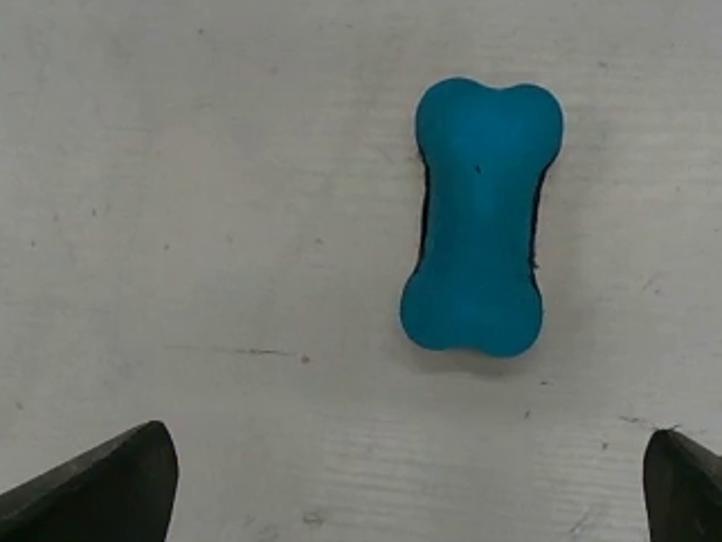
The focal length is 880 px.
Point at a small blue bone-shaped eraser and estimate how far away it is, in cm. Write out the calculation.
Position in the image: (491, 142)
Edge pixels: (468, 347), (493, 89)
Size in pixels = sqrt((493 - 468)^2 + (347 - 89)^2) = 259 px
Real size: about 6.8 cm
Distance = focal length * real size / size in pixels = 880 * 6.8 / 259 = 23.1 cm
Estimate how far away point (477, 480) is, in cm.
26.3
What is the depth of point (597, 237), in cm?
25.2
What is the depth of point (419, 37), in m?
0.249
